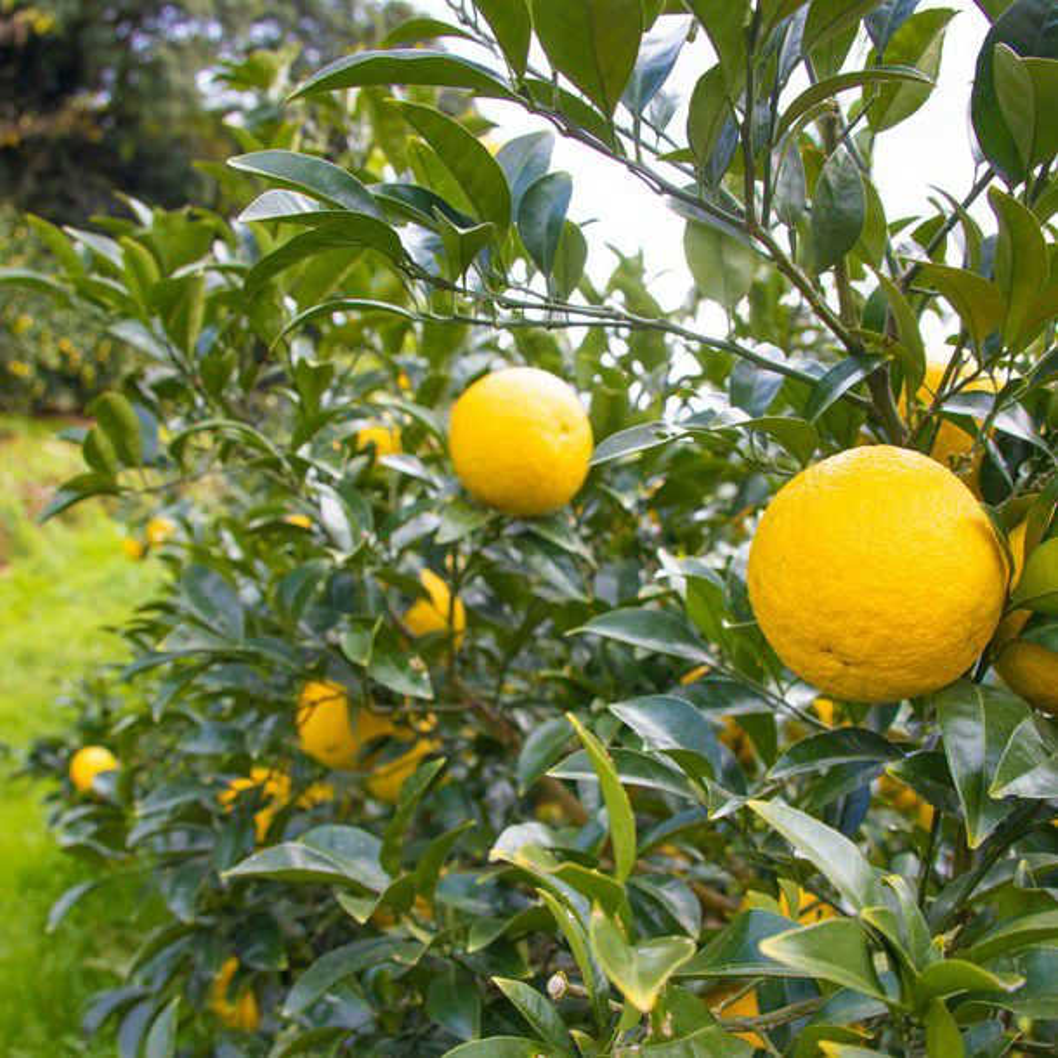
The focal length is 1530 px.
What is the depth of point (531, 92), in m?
0.605
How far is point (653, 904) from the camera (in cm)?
78.0
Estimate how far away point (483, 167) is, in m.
0.648
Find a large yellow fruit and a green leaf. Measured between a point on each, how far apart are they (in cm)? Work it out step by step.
Large yellow fruit: at (876, 574), depth ≈ 58.2 cm
Green leaf: at (406, 73), depth ≈ 59.2 cm
Offset across the image ≈ 26.4 cm
Depth offset = 59.2 − 58.2 = 1.0 cm
Total distance = √(offset across the image² + depth offset²) = √(26.4² + 1.0²) = 26.4 cm
